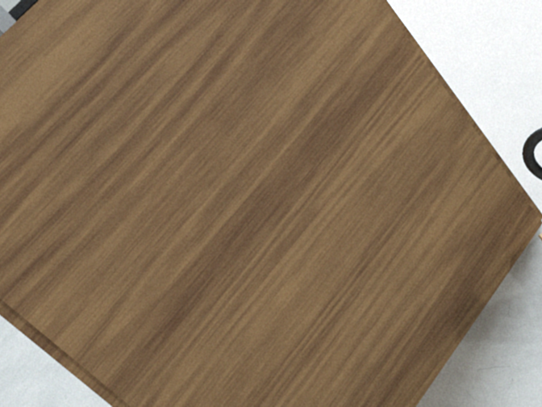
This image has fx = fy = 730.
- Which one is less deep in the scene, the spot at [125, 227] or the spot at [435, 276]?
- The spot at [125, 227]
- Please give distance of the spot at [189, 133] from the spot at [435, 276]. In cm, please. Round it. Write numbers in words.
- Twenty-four centimetres
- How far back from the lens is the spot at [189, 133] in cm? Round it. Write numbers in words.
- Forty-seven centimetres
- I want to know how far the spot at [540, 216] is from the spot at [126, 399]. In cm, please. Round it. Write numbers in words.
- Thirty-nine centimetres
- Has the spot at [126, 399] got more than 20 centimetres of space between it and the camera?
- Yes
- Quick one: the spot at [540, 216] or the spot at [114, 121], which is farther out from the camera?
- The spot at [540, 216]
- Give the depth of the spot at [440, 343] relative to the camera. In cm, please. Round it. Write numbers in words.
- Fifty-nine centimetres
